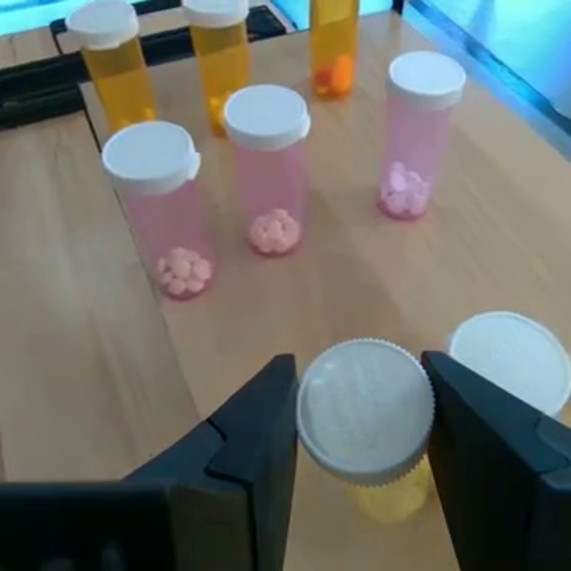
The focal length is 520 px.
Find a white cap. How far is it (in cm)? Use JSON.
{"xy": [365, 398], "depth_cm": 9.4}
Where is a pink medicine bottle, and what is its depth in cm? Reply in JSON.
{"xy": [425, 73], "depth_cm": 17.4}
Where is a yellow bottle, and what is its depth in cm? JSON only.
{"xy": [102, 22], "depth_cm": 19.5}
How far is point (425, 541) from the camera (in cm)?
14.5
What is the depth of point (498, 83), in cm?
203.2
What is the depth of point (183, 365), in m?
0.177
